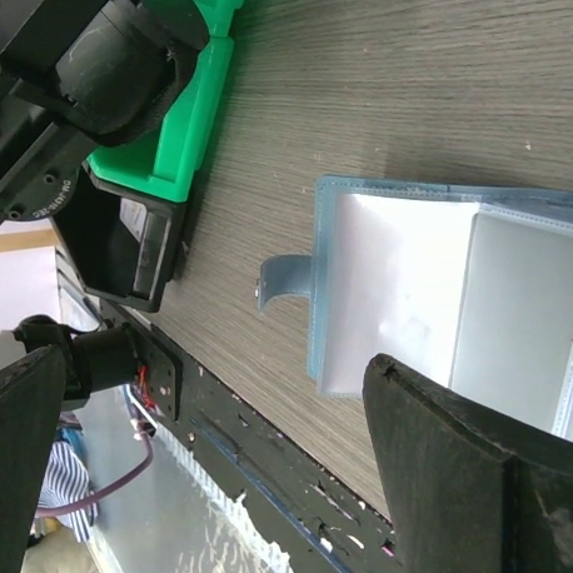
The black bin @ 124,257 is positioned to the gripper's left.
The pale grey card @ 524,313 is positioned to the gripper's right.
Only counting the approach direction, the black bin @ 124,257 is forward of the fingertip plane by 28 cm.
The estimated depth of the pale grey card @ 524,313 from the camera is 19 cm.
